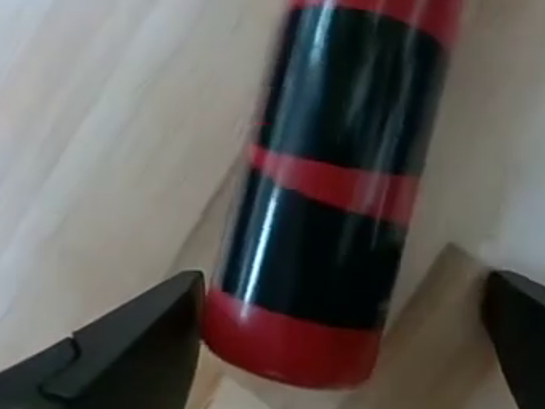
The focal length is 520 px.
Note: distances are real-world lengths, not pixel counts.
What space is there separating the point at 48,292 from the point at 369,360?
80mm

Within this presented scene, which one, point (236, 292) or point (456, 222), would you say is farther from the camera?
point (456, 222)

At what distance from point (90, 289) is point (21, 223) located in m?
0.024

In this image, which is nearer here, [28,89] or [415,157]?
[415,157]

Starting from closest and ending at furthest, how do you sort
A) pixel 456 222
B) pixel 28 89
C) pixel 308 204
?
pixel 308 204
pixel 456 222
pixel 28 89

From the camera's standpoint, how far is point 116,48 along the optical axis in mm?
125

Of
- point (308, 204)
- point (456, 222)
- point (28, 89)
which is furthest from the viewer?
point (28, 89)

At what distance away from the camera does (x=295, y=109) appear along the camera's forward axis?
0.086 meters

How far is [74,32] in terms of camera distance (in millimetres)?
128

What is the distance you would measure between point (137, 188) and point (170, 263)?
0.064 feet

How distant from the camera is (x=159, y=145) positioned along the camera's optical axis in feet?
0.402

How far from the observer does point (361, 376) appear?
0.090m

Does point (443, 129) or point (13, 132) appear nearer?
point (443, 129)

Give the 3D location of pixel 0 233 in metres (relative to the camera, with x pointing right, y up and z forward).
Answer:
(-0.066, -0.007, 0.131)

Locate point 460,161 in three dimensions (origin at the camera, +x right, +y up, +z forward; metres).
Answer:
(0.040, 0.009, 0.109)

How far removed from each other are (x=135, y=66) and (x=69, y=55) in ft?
0.057

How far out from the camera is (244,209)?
0.296 ft

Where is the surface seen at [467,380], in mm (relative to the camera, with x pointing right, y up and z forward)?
(41, -37, 107)

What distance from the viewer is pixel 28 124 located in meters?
0.130

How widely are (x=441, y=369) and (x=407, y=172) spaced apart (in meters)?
0.048

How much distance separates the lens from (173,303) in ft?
0.291

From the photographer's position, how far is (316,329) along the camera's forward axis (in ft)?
0.276

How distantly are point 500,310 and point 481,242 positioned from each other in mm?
15
